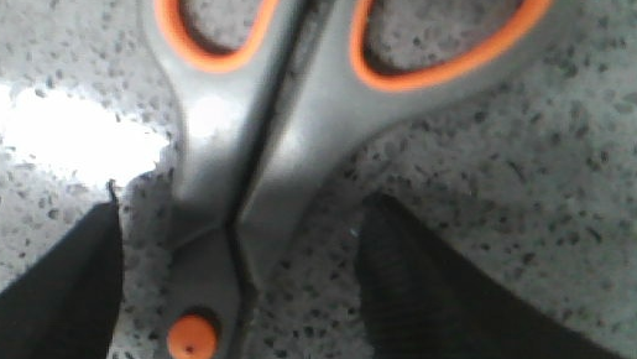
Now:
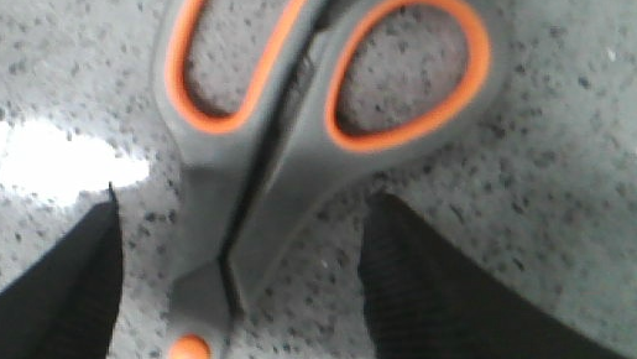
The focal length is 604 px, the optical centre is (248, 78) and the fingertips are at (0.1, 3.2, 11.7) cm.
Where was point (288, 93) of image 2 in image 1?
[305, 23]
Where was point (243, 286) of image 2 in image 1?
[253, 259]
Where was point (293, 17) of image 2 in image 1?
out of view
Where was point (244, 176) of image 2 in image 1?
[252, 126]
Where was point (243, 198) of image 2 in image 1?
[251, 152]
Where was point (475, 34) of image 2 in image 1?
out of view
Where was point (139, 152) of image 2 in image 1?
[131, 99]
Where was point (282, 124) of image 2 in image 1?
[298, 62]
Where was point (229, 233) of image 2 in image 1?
[236, 194]
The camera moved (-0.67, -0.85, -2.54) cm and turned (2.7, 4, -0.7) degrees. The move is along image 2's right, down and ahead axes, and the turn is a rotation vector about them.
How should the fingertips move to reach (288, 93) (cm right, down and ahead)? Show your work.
Match in image 1: (305, 23)
Lens distortion: small
Corrected for the turn = (305, 23) rotated by (-2.7, -4, 0.7) degrees = (263, 52)
Parallax in y = 52 - 93 = -41 px
Pixels from centre = 52 - 78 = -26 px
Depth = (focal length * move down - pixels from centre * move ahead) / parallax = (604 * (-0.85) - (-26) * (-2.54)) / (-41) = (-513.4 - 66.04) / (-41) = -579.44 / (-41) = 14.1 cm
Right of the camera = (x - centre x) * depth / focal length = (288 - 248) * 14.1 / 604 = 0.9 cm
Down from the camera = (y - centre y) * depth / focal length = (93 - 78) * 14.1 / 604 = 0.4 cm
From the fingertips = (right, down, depth) - fingertips = (0.9, 0.4, 14.1) - (0.1, 3.2, 11.7) = (0.8, -2.8, 2.4) cm
Between the fingers? no
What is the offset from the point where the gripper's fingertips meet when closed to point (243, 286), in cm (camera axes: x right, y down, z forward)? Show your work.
Match in image 1: (253, 259)
Lens distortion: small
Corrected for the turn = (253, 259) rotated by (-2.7, -4, 0.7) degrees = (208, 291)
Parallax in x = 208 - 243 = -35 px
Pixels from centre = 208 - 248 = -40 px
Depth = (focal length * move right - pixels from centre * move ahead) / parallax = (604 * (-0.67) - (-40) * (-2.54)) / (-35) = (-404.68 - 101.6) / (-35) = -506.28 / (-35) = 14.5 cm
Right of the camera = (x - centre x) * depth / focal length = (243 - 248) * 14.5 / 604 = -0.1 cm
Down from the camera = (y - centre y) * depth / focal length = (286 - 78) * 14.5 / 604 = 5.0 cm
From the fingertips = (right, down, depth) - fingertips = (-0.1, 5.0, 14.5) - (0.1, 3.2, 11.7) = (-0.2, 1.8, 2.8) cm
Between the fingers? no
